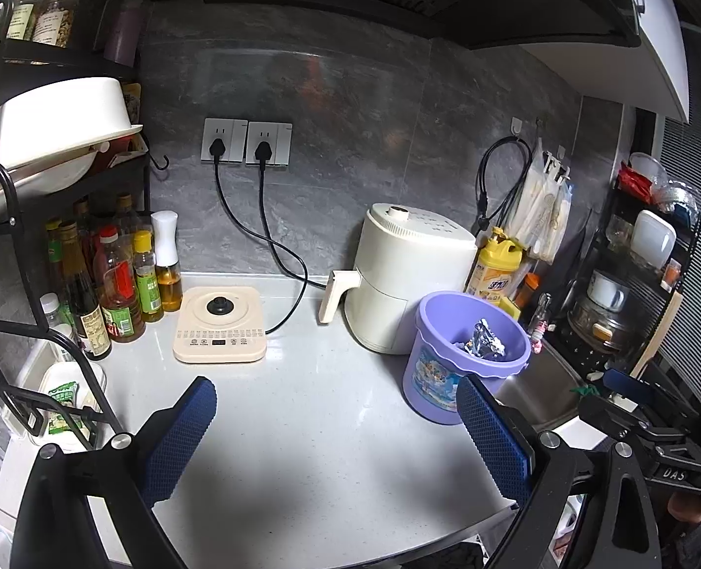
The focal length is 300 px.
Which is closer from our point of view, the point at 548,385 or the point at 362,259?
the point at 362,259

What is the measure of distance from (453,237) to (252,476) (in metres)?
0.489

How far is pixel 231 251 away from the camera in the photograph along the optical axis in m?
0.623

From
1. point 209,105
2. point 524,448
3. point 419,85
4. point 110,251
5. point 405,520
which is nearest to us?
point 524,448

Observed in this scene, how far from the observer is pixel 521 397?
2.452 ft

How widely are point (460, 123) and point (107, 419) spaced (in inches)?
33.60

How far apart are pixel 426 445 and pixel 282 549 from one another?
26.4 centimetres

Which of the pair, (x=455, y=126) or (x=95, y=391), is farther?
(x=455, y=126)

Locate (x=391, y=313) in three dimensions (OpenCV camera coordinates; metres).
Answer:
(0.074, 0.052, 0.536)

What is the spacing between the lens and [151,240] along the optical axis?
0.479 meters

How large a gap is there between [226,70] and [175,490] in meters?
0.682

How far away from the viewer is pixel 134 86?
35.3 cm

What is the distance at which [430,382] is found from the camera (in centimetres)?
42.6

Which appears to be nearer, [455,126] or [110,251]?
[110,251]

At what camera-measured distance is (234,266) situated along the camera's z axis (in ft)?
2.105

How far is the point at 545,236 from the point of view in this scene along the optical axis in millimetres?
751

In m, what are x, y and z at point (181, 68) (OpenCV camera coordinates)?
(-0.309, -0.416, 0.395)

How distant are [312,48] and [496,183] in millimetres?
563

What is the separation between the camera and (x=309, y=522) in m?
0.276

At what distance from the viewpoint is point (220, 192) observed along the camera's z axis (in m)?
0.541

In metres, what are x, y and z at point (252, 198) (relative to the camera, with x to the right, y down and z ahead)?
(-0.199, -0.177, 0.579)

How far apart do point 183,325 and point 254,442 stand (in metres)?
0.267

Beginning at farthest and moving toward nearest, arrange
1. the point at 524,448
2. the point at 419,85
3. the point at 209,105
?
the point at 419,85 > the point at 209,105 > the point at 524,448
